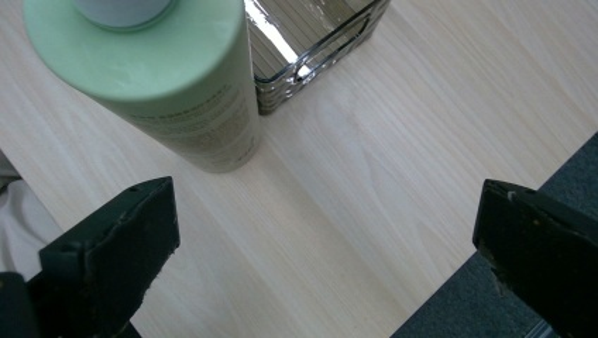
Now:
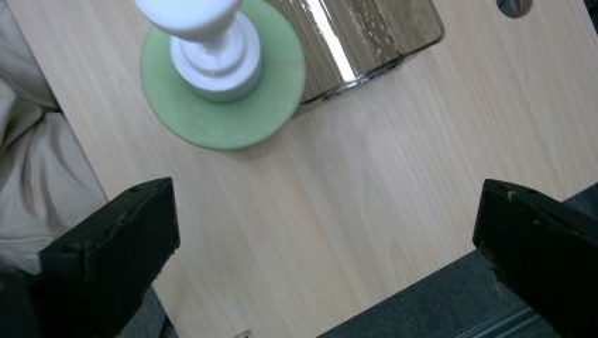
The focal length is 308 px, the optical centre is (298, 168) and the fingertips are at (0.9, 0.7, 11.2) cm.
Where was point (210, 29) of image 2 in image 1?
out of view
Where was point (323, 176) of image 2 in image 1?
[319, 169]
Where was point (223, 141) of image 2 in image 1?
[152, 86]
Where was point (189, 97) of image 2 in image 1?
[91, 35]
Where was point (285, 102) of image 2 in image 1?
[222, 20]
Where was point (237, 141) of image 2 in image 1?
[171, 83]
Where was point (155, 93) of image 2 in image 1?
[50, 44]
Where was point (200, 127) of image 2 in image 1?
[115, 73]
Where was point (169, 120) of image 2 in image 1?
[74, 75]
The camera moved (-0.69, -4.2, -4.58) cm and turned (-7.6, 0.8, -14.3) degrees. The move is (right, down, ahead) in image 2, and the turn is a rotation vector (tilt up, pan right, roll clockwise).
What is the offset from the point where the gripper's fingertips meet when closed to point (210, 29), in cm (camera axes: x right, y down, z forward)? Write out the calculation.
In image 1: out of view, so can't triangulate
Depth by eye ~ 7.9 cm
Right of the camera = (x - centre x) * depth / focal length = (210 - 298) * 7.9 / 308 = -2.3 cm
Down from the camera = (y - centre y) * depth / focal length = (29 - 168) * 7.9 / 308 = -3.6 cm
Offset = (right, down, depth) - fingertips = (-2.3, -3.6, 7.9) - (0.9, 0.7, 11.2) = (-3.2, -4.3, -3.3) cm
Between the fingers? no
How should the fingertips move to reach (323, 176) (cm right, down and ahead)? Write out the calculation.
In image 1: (319, 169)
Lens distortion: small
With the camera's turn undone = (319, 169) rotated by (7.6, -0.8, 14.3) degrees = (319, 133)
Disparity in y = 133 - 176 = -43 px
Pixels from centre = 133 - 168 = -35 px
Depth = (focal length * move down - pixels from centre * move ahead) / disparity = (308 * (-4.2) - (-35) * (-4.58)) / (-43) = (-1293.6 - 160.3) / (-43) = -1453.9 / (-43) = 33.8 cm
Right of the camera = (x - centre x) * depth / focal length = (323 - 298) * 33.8 / 308 = 2.7 cm
Down from the camera = (y - centre y) * depth / focal length = (176 - 168) * 33.8 / 308 = 0.9 cm
Offset = (right, down, depth) - fingertips = (2.7, 0.9, 33.8) - (0.9, 0.7, 11.2) = (1.8, 0.2, 22.6) cm
Between the fingers? no
